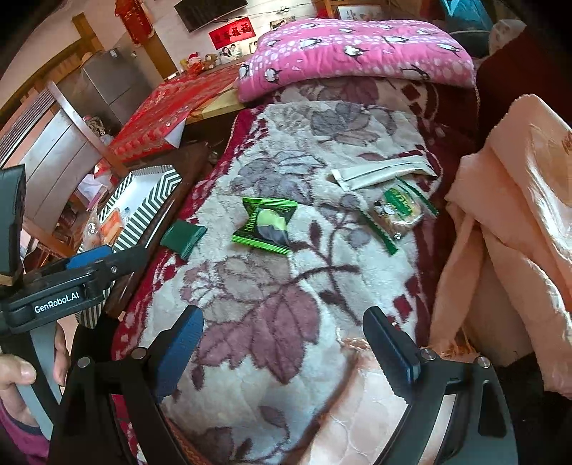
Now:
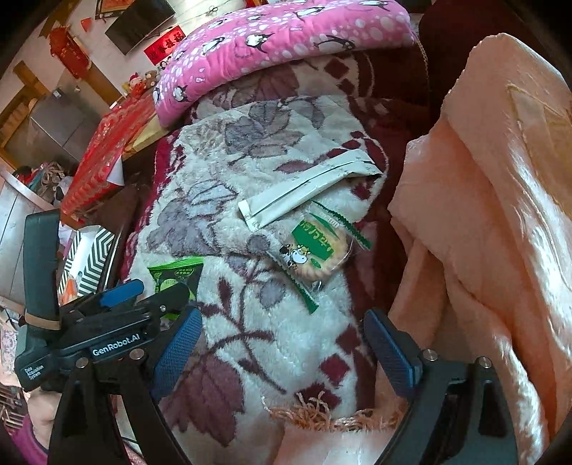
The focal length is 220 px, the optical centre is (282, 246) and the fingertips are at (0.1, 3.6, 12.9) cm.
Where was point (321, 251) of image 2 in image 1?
[404, 210]
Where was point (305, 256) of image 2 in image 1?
[393, 210]
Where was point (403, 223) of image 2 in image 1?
[459, 205]
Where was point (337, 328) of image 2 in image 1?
[406, 274]
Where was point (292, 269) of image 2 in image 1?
[382, 219]
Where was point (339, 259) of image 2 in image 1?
[415, 218]
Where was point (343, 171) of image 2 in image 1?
[414, 166]
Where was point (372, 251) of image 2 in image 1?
[433, 222]
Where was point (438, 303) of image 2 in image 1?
[477, 264]
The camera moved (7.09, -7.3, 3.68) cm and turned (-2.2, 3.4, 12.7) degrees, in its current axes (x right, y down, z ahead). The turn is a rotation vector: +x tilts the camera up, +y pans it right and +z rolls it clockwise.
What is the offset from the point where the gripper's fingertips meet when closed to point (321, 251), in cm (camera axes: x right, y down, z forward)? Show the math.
In image 1: (404, 210)
Lens distortion: too large to triangulate
Estimated depth ≈ 16.4 cm
Right of the camera = (x − centre x) × depth / focal length = (321 − 282) × 16.4 / 220 = 2.9 cm
Down from the camera = (y − centre y) × depth / focal length = (251 − 246) × 16.4 / 220 = 0.4 cm
Offset = (right, down, depth) − fingertips = (2.9, 0.4, 16.4) − (0.1, 3.6, 12.9) = (2.8, -3.2, 3.5) cm
Between the fingers? no
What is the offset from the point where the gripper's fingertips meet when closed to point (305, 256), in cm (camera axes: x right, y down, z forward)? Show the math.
In image 1: (393, 210)
Lens distortion: too large to triangulate
Estimated depth ≈ 16.5 cm
Right of the camera = (x − centre x) × depth / focal length = (305 − 282) × 16.5 / 220 = 1.7 cm
Down from the camera = (y − centre y) × depth / focal length = (256 − 246) × 16.5 / 220 = 0.8 cm
Offset = (right, down, depth) − fingertips = (1.7, 0.8, 16.5) − (0.1, 3.6, 12.9) = (1.6, -2.8, 3.6) cm
Between the fingers? no
